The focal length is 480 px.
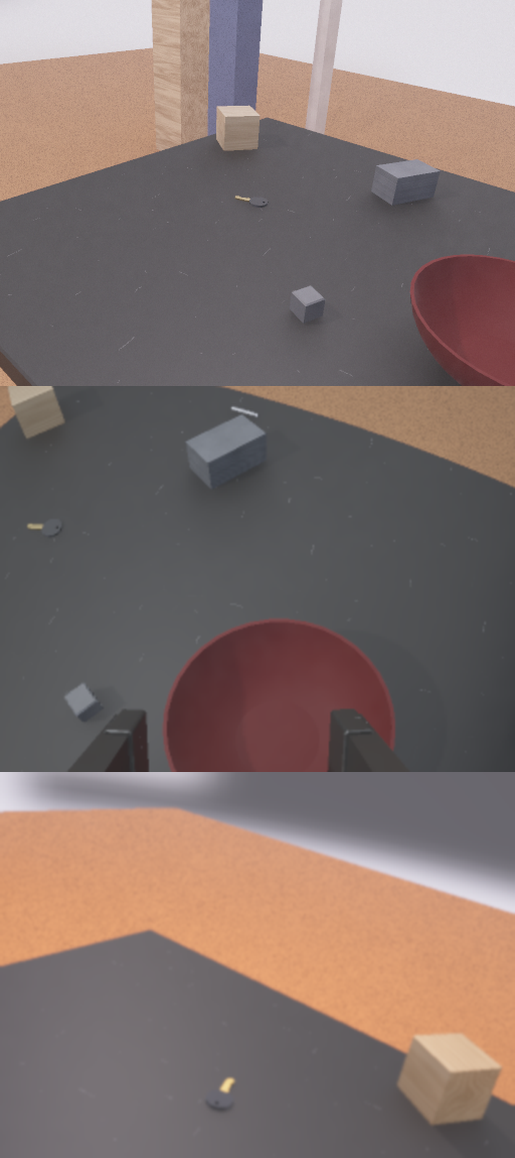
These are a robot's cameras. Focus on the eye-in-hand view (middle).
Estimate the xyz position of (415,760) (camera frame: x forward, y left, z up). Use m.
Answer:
(0.378, -0.138, -0.156)

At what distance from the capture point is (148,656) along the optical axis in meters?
0.435

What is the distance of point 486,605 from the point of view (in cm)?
45.9

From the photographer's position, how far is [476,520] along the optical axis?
52.2cm

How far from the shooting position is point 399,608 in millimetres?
460

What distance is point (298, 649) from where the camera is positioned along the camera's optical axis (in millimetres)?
403

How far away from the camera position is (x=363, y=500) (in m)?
0.539

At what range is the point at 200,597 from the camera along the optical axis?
0.470 metres

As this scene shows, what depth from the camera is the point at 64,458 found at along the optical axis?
1.939 ft

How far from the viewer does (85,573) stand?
0.487m
